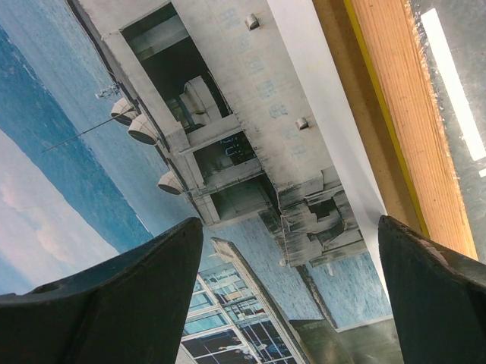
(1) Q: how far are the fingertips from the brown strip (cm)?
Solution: 6.5
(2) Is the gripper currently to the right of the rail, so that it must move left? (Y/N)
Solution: N
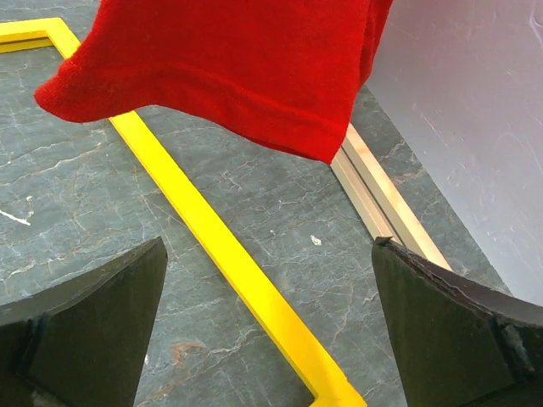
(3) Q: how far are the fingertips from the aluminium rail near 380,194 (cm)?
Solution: 15.6
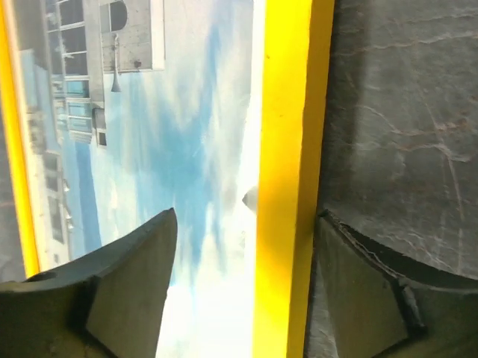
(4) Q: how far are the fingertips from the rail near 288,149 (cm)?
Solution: 3.7
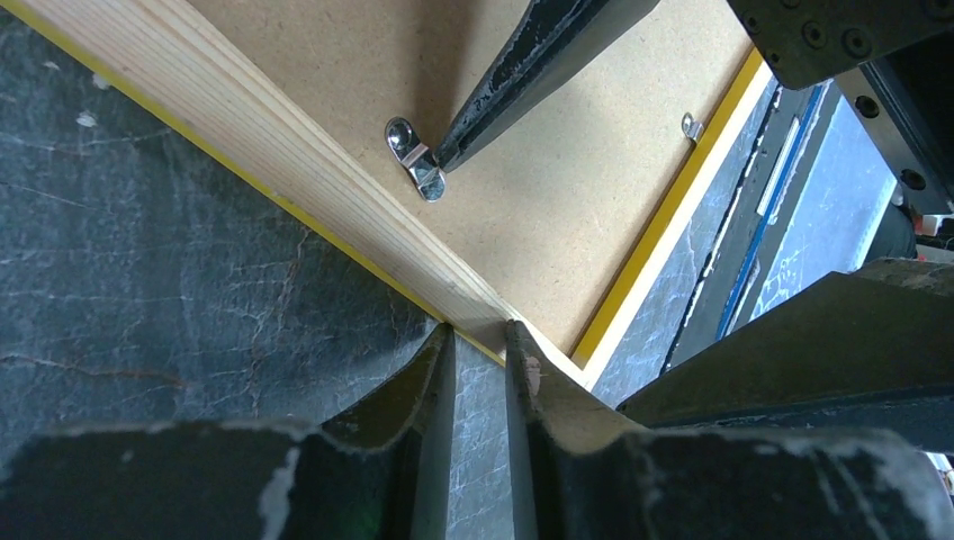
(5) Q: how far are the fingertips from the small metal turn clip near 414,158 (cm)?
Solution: 5.8
